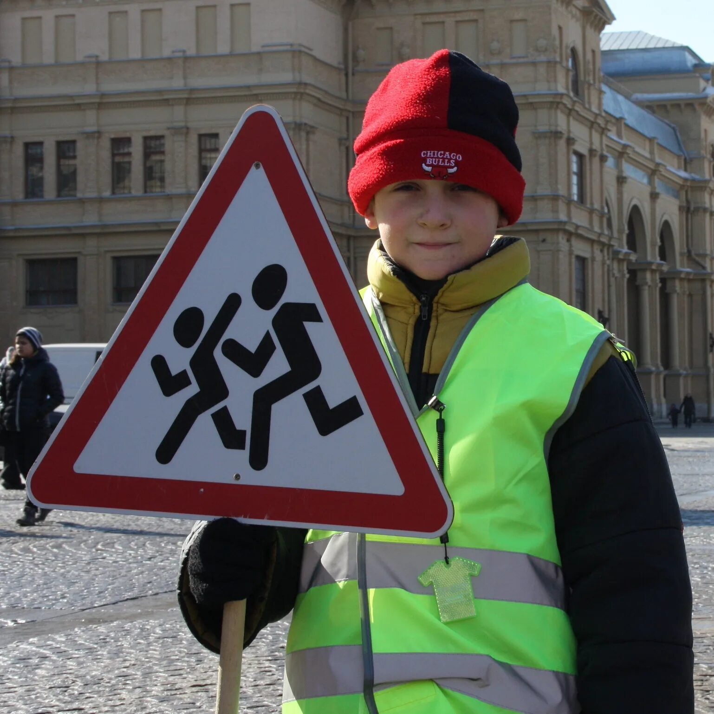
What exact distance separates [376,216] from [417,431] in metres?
0.51

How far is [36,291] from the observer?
144ft

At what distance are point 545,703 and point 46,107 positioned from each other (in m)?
43.7

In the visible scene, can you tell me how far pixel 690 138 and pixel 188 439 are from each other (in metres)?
69.0

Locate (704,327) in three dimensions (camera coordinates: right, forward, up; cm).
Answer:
(1744, 6831, 150)

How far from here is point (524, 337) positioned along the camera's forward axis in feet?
7.02

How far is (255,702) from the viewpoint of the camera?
4.88 m

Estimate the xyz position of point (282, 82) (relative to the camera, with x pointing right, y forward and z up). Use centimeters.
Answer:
(-235, 4256, 860)

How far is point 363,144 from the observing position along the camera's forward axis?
2.36m

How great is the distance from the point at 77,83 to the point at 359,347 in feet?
142

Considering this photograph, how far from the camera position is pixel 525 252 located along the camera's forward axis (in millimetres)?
2309

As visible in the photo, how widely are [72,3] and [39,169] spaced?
212 inches

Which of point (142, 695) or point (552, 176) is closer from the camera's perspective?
point (142, 695)

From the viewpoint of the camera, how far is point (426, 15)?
46.4 m

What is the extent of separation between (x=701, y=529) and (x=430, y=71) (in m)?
9.05

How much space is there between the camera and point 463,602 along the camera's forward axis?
77.5 inches

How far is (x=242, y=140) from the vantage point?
2.20 metres

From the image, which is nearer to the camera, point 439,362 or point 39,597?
point 439,362

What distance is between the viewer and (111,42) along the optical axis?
43.5 m

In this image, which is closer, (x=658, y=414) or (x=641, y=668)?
(x=641, y=668)

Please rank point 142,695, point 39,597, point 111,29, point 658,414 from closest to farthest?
point 142,695 → point 39,597 → point 111,29 → point 658,414

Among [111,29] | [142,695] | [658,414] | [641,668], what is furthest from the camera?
[658,414]

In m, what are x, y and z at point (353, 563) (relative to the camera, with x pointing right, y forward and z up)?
(-0.01, 2.06, -0.31)
